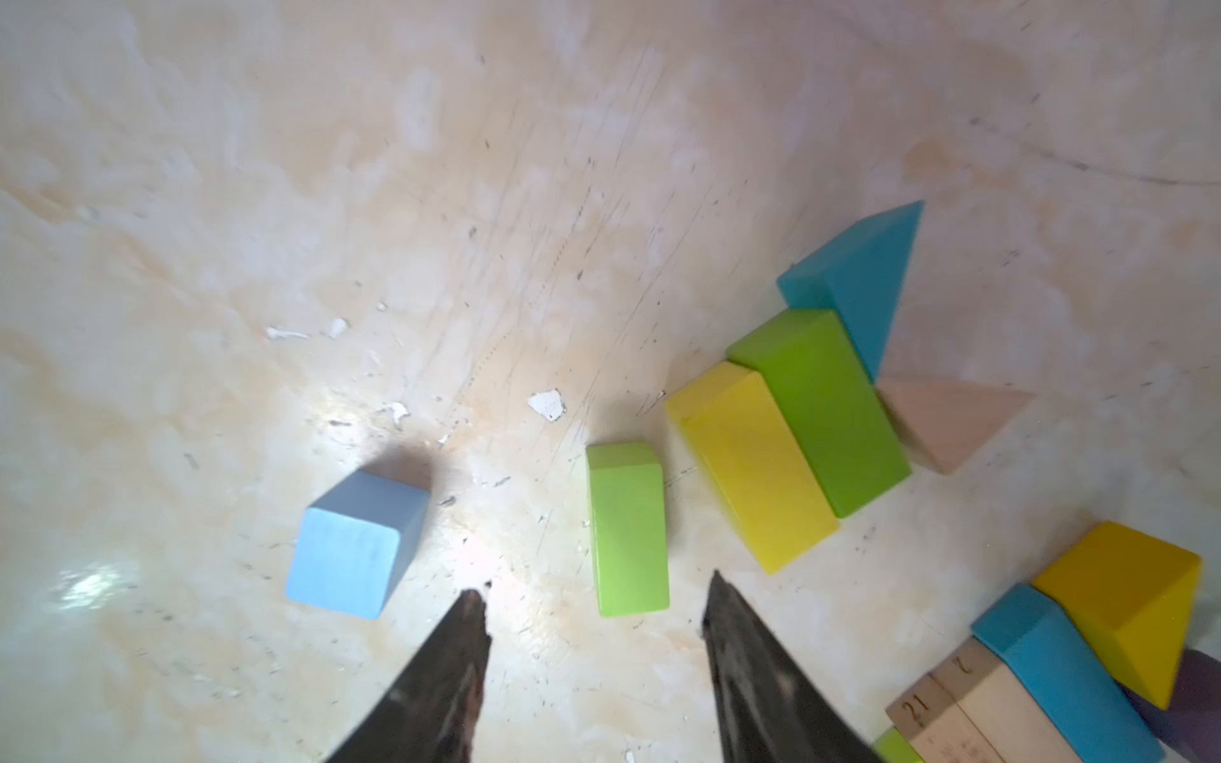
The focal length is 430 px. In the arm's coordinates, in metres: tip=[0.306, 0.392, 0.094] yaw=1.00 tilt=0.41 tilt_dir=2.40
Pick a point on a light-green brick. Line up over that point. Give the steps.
Light-green brick: pixel (627, 527)
Going straight down, the gripper lands at: (588, 517)
Gap right in the image ≈ 0.013 m
Gap up in the image ≈ -0.004 m
Image right, in the arm's axes = (cos(yaw), sin(yaw)) = (cos(1.00), sin(1.00)) = (0.540, 0.841)
Image up, in the arm's axes = (-sin(yaw), cos(yaw)) = (-0.841, 0.540)
Move = gap right × image right + gap up × image up = 0.013 × (0.540, 0.841) + (-0.004) × (-0.841, 0.540) = (0.010, 0.009) m
Goal = tip + move = (0.306, 0.392) + (0.010, 0.009) = (0.316, 0.401) m
Distance to move = √(0.010² + 0.009²) = 0.013 m
Already lined up (within 0.02 m)? 0.013 < 0.02, so yes
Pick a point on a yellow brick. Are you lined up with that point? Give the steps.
Yellow brick: pixel (748, 461)
Going straight down, the gripper lands at: (588, 517)
Gap right in the image ≈ 0.052 m
Gap up in the image ≈ 0.018 m
Image right, in the arm's axes = (cos(yaw), sin(yaw)) = (cos(1.00), sin(1.00)) = (0.540, 0.841)
Image up, in the arm's axes = (-sin(yaw), cos(yaw)) = (-0.841, 0.540)
Move = gap right × image right + gap up × image up = 0.052 × (0.540, 0.841) + 0.018 × (-0.841, 0.540) = (0.013, 0.053) m
Goal = tip + move = (0.306, 0.392) + (0.013, 0.053) = (0.319, 0.445) m
Distance to move = √(0.013² + 0.053²) = 0.055 m
Lined up (within 0.02 m)? 0.055 ≥ 0.02, so no
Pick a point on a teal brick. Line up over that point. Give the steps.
Teal brick: pixel (1057, 673)
Going straight down, the gripper lands at: (588, 517)
Gap right in the image ≈ 0.192 m
Gap up in the image ≈ -0.070 m
Image right, in the arm's axes = (cos(yaw), sin(yaw)) = (cos(1.00), sin(1.00)) = (0.540, 0.841)
Image up, in the arm's axes = (-sin(yaw), cos(yaw)) = (-0.841, 0.540)
Move = gap right × image right + gap up × image up = 0.192 × (0.540, 0.841) + (-0.070) × (-0.841, 0.540) = (0.163, 0.124) m
Goal = tip + move = (0.306, 0.392) + (0.163, 0.124) = (0.469, 0.516) m
Distance to move = √(0.163² + 0.124²) = 0.205 m
Already lined up (within 0.02 m)? 0.205 ≥ 0.02, so no
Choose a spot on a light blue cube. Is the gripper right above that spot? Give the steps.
Light blue cube: pixel (357, 541)
Going straight down, the gripper lands at: (588, 517)
Gap right in the image ≈ -0.072 m
Gap up in the image ≈ -0.004 m
Image right, in the arm's axes = (cos(yaw), sin(yaw)) = (cos(1.00), sin(1.00)) = (0.540, 0.841)
Image up, in the arm's axes = (-sin(yaw), cos(yaw)) = (-0.841, 0.540)
Move = gap right × image right + gap up × image up = -0.072 × (0.540, 0.841) + (-0.004) × (-0.841, 0.540) = (-0.036, -0.063) m
Goal = tip + move = (0.306, 0.392) + (-0.036, -0.063) = (0.270, 0.329) m
Distance to move = √((-0.036)² + (-0.063)²) = 0.073 m
Lined up (within 0.02 m)? 0.073 ≥ 0.02, so no
